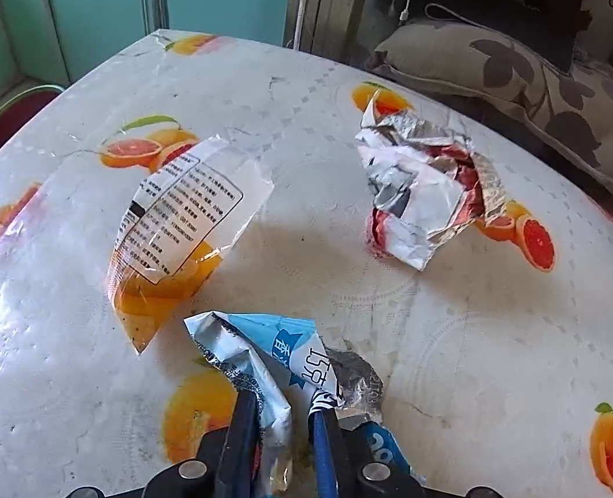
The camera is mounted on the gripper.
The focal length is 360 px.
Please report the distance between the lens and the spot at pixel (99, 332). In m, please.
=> 0.136
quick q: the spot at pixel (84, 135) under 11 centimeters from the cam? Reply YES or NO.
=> NO
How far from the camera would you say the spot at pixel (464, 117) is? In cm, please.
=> 27.9
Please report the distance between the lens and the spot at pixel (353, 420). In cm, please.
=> 10.9
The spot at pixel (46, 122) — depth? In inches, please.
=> 8.3
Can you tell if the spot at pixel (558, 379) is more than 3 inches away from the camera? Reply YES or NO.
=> YES
